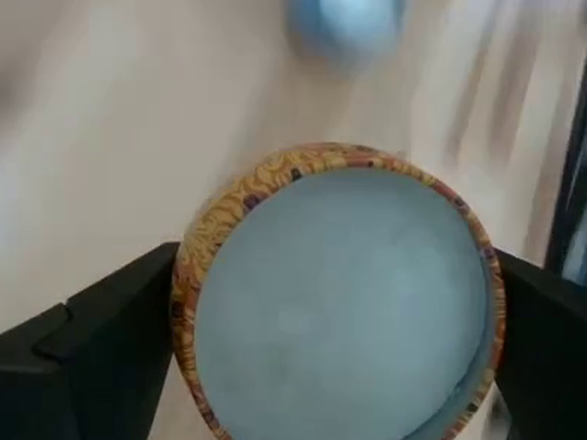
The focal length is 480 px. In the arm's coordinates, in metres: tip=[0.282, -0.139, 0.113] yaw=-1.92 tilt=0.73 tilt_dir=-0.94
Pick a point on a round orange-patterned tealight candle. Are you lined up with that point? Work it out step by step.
Round orange-patterned tealight candle: pixel (340, 302)
Going straight down, the gripper lands at: (325, 269)
Error right in the picture ≈ -0.008 m, after correcting for the viewing angle (in raw pixels, the point is right of the landing spot)
Error up in the picture ≈ -0.007 m
Picture right, in the arm's axes = (cos(yaw), sin(yaw)) = (cos(-1.92), sin(-1.92)) = (-0.342, -0.940)
Picture up, in the arm's axes = (-sin(yaw), cos(yaw)) = (0.940, -0.342)
Move = error right × picture right + error up × picture up = -0.008 × (-0.342, -0.940) + (-0.007) × (0.940, -0.342) = (-0.004, 0.010) m
Target = tip + move = (0.282, -0.139) + (-0.004, 0.010) = (0.278, -0.129) m
Distance to move = √((-0.004)² + 0.010²) = 0.011 m
Lined up (within 0.02 m)? 0.011 < 0.02, so yes
